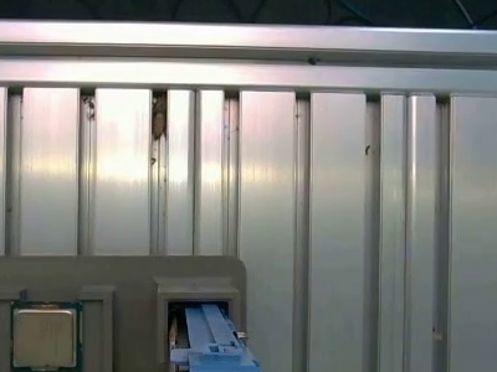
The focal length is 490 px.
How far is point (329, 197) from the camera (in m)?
0.275
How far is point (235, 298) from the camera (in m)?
0.231
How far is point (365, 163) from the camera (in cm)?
27.9
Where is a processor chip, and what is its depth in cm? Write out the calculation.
Pixel: (42, 327)
Edge pixels: (45, 304), (45, 370)
Span in the image = 370 - 304 = 66 px
Real span ≈ 3.4 cm
Depth = focal length * real span / span in the image = 490 * 3.4 / 66 = 25.2 cm
